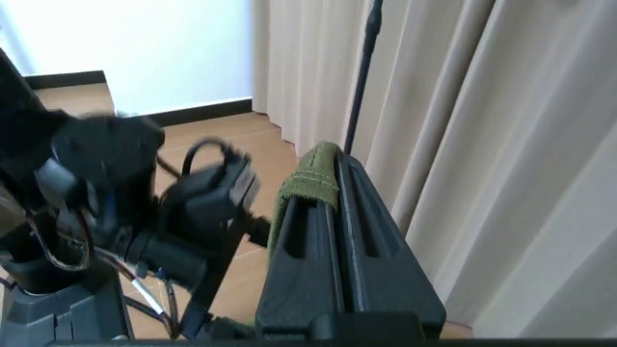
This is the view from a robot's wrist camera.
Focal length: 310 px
Query: Looking at this photo, is the surface at <35, 31> farther from the camera than the surface at <449, 83>? Yes or no?
Result: yes
Query: Please report the distance between the lens and the surface at <162, 115>. Use centimeters.
Result: ~184.1 cm
Query: Is it more than 58 cm from the camera to the surface at <314, 95>? Yes or no?
Result: yes
Query: Checking: how far is the surface at <289, 164> from the surface at <35, 31> in centimeters?
Result: ~190.4 cm
